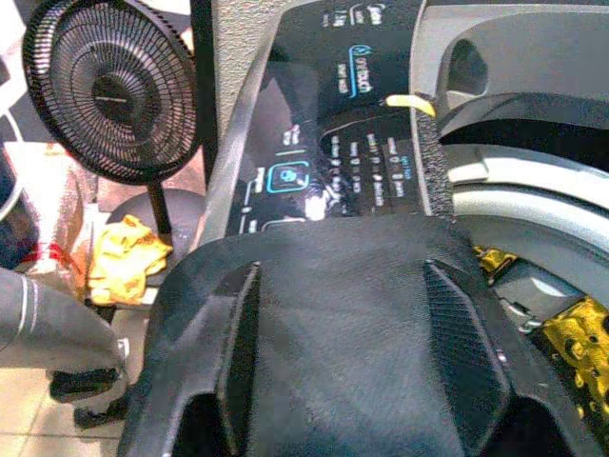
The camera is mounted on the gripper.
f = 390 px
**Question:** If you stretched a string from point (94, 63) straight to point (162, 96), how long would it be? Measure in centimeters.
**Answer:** 10.5

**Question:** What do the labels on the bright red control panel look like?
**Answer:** The control panel is black rather than red, and its labels are white and blue.

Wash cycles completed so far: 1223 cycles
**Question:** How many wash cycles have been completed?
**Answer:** 1223 cycles

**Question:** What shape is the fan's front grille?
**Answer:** Round

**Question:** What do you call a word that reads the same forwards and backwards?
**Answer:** A word that reads the same in both directions is called a palindrome.

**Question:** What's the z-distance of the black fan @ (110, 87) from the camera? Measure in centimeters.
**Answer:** 60.9

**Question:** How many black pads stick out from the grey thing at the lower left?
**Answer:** Two

